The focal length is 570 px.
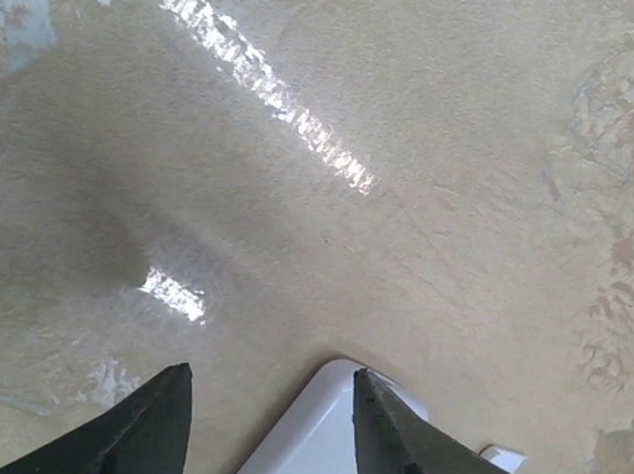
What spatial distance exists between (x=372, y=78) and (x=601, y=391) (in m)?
0.215

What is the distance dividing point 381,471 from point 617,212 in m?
0.187

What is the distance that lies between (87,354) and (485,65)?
0.153 metres

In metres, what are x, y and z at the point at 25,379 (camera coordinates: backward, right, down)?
(-0.162, -0.086, 0.042)

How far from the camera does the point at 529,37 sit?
18.8cm

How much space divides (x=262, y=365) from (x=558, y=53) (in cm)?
14.4

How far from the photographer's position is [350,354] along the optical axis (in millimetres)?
210

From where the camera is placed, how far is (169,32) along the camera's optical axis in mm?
145

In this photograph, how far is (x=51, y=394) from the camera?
168 mm

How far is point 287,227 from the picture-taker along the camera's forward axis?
7.05 inches

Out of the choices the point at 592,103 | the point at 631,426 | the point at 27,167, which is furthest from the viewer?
the point at 631,426

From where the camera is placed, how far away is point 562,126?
0.209 meters

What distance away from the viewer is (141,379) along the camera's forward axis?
17.8cm

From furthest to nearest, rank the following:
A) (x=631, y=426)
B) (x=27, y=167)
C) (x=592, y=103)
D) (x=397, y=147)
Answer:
(x=631, y=426)
(x=592, y=103)
(x=397, y=147)
(x=27, y=167)

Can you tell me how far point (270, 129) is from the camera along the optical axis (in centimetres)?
16.5

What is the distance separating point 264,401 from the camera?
20.2 centimetres

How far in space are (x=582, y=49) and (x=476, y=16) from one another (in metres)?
0.046

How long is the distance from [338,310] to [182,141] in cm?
8.1

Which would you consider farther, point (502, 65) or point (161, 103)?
point (502, 65)

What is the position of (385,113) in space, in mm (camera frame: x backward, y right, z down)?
(-178, 21, -37)

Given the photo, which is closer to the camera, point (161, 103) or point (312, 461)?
point (161, 103)

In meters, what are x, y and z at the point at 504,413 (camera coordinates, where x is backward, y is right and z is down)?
(-0.263, 0.088, 0.083)
